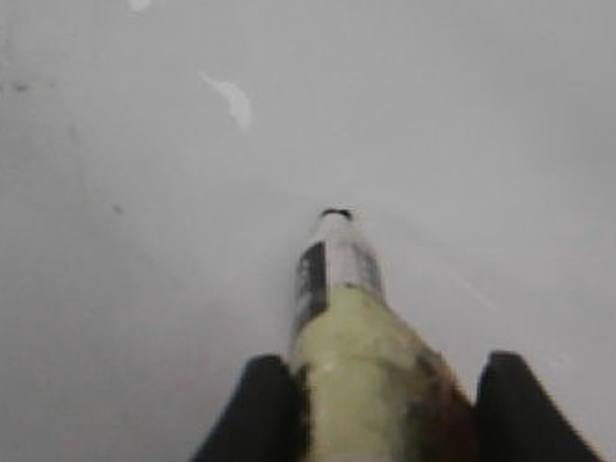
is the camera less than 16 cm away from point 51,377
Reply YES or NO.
NO
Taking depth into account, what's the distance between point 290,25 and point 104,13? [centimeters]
About 4.9 cm.
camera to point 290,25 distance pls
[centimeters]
Approximately 20.3 cm.
